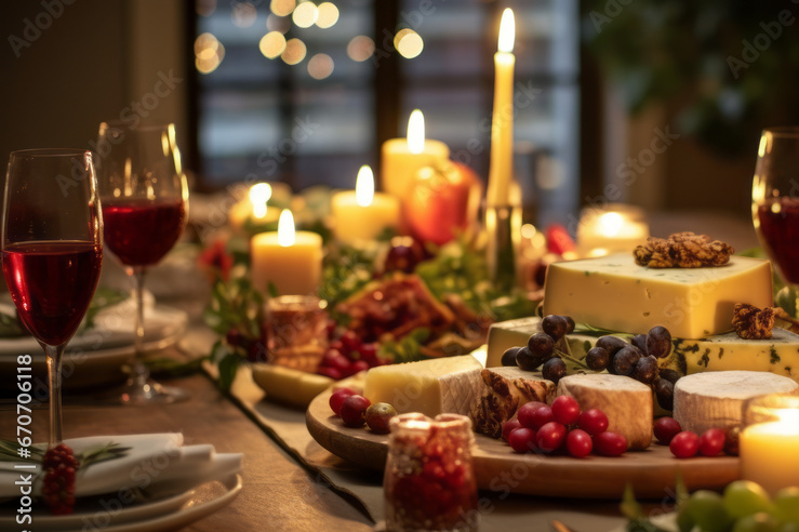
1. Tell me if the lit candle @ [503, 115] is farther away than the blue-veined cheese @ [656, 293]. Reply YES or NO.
YES
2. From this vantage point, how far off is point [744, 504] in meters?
Looking through the camera, point [744, 504] is about 0.789 m away.
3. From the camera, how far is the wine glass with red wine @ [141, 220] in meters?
The picture puts the wine glass with red wine @ [141, 220] at a depth of 1.161 m.
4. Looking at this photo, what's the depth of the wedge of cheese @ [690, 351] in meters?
The picture puts the wedge of cheese @ [690, 351] at a depth of 1.018 m.
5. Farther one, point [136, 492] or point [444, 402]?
In this photo, of point [136, 492] and point [444, 402], the more distant one is point [444, 402].
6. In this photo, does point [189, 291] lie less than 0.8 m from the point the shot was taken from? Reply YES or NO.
NO
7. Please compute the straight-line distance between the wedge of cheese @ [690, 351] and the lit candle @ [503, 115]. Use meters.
The Euclidean distance from the wedge of cheese @ [690, 351] to the lit candle @ [503, 115] measures 0.368 m.
